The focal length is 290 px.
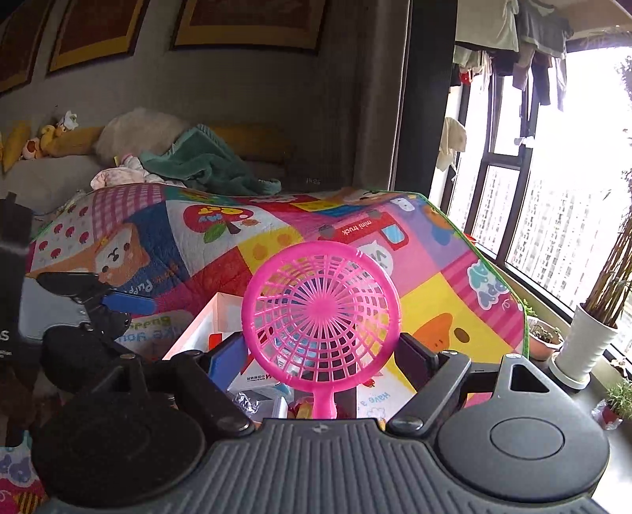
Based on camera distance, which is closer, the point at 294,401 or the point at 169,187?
the point at 294,401

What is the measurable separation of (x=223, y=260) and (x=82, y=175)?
1037 millimetres

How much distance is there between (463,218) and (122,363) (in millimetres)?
3488

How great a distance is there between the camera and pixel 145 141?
34.10 inches

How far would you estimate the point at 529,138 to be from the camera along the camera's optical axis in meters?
1.874

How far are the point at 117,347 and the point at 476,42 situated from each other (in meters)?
1.983

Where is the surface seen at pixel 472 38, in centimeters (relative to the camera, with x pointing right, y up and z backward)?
(86.9, 131.2, -114.1)

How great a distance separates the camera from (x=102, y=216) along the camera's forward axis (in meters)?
0.517

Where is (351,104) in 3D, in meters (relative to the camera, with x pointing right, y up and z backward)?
(0.091, 0.486, -0.780)

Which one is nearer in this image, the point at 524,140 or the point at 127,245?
the point at 127,245

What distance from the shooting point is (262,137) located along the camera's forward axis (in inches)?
38.08

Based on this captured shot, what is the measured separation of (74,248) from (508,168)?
10.132 ft

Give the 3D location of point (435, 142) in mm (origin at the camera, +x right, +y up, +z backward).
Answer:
(412, 446, -934)

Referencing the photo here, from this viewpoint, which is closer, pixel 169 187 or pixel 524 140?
pixel 169 187

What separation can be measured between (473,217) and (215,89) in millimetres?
2838

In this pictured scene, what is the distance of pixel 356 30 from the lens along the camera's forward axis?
2.307 feet

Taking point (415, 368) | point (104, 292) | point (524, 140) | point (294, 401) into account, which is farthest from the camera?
point (524, 140)

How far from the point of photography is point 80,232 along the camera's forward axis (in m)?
0.502

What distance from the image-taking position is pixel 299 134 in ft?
3.429

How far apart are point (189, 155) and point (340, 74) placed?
1.890 feet

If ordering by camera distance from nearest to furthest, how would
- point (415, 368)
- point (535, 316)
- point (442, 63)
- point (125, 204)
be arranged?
point (415, 368), point (125, 204), point (442, 63), point (535, 316)

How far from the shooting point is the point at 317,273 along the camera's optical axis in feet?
0.441

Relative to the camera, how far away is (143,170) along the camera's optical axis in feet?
2.520
